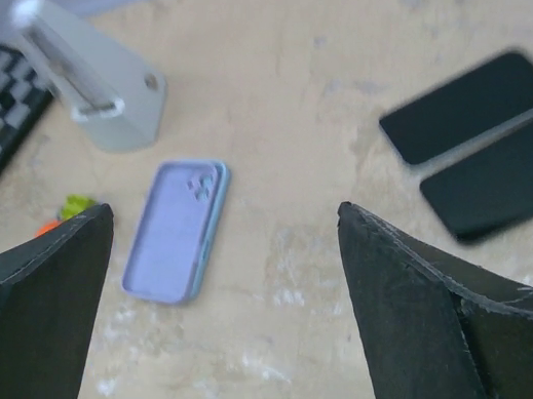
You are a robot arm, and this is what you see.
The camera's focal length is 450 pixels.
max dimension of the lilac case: 6.2 inches.
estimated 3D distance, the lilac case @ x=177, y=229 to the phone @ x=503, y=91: 13.4 inches.
